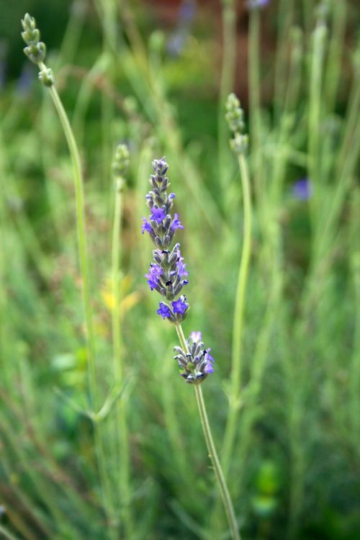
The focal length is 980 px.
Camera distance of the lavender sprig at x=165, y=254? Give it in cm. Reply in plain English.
The camera is 29.6 cm from the lavender sprig at x=165, y=254.

